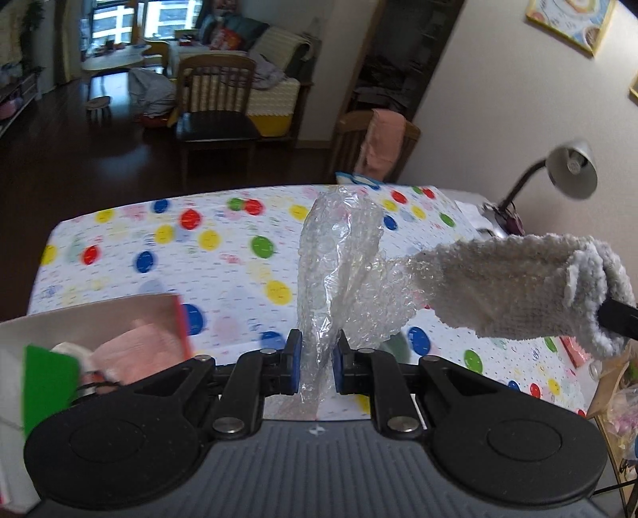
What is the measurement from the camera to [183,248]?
0.454 m

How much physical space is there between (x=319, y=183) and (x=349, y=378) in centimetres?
194.1

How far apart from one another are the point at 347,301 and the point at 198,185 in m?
1.640

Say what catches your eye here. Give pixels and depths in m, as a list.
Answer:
- counter [239, 255]: 0.475 m
- bubble wrap [339, 255]: 0.137 m

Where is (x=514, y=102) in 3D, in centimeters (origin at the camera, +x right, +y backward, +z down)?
(68.1, -74.1, -56.3)

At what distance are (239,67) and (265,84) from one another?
0.223 metres

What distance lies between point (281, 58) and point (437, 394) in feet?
6.889

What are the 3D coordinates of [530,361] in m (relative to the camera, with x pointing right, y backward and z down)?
(0.452, -0.486, 0.201)

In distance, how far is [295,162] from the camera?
2.022m

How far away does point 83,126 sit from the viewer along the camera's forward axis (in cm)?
182.4

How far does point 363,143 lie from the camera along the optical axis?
112.7 centimetres

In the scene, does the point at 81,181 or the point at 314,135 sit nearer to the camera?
the point at 81,181

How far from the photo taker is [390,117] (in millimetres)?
1061

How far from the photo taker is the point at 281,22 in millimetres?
1942

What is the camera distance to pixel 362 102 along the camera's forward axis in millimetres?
2953

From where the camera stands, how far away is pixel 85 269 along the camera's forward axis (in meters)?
0.373

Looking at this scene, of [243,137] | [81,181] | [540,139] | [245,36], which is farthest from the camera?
[245,36]

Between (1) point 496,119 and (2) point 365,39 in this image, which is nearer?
(1) point 496,119
